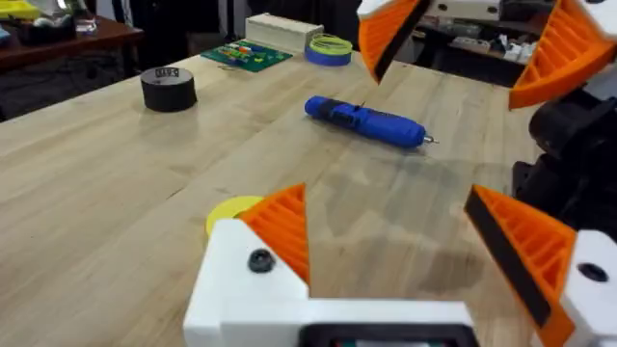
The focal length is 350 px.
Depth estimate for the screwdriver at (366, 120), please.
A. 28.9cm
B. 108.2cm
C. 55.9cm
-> C.
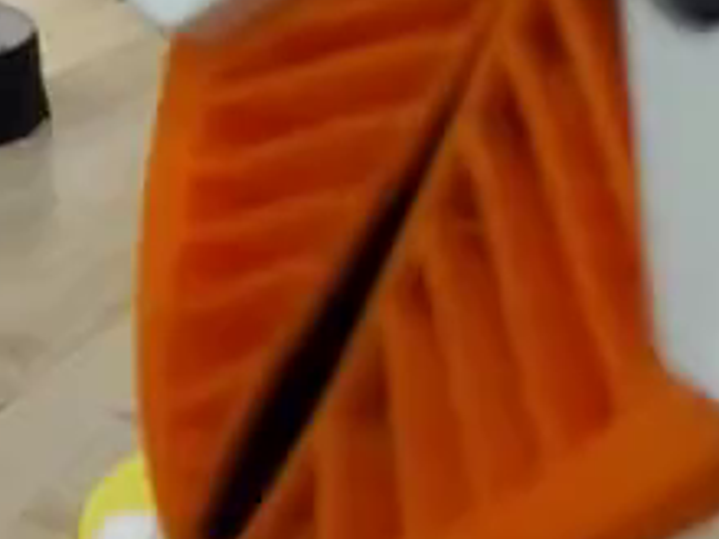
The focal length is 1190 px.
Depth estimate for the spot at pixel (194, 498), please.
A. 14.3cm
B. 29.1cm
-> A.
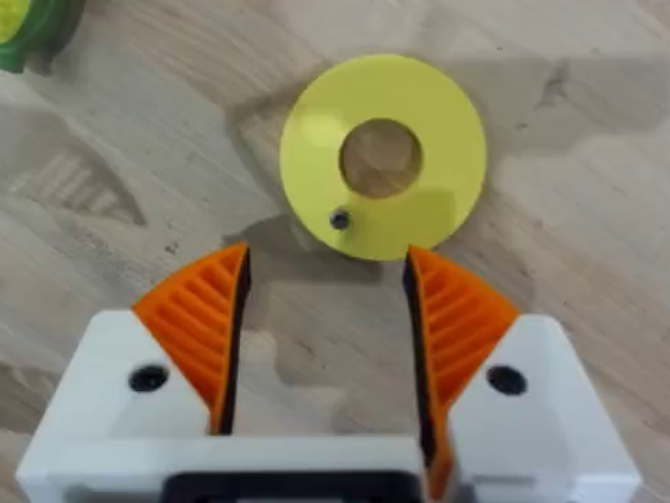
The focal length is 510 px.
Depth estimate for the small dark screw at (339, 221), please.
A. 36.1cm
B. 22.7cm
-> B.
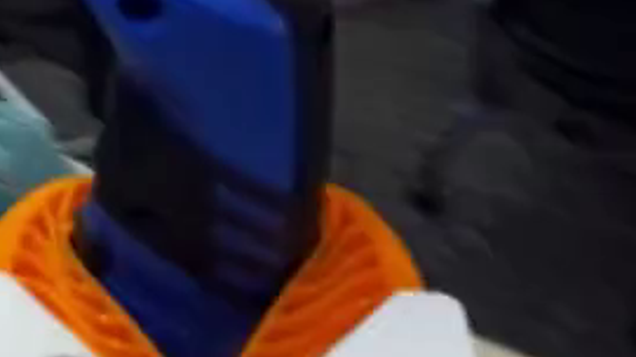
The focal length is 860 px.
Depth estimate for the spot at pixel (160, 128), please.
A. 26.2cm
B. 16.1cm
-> B.
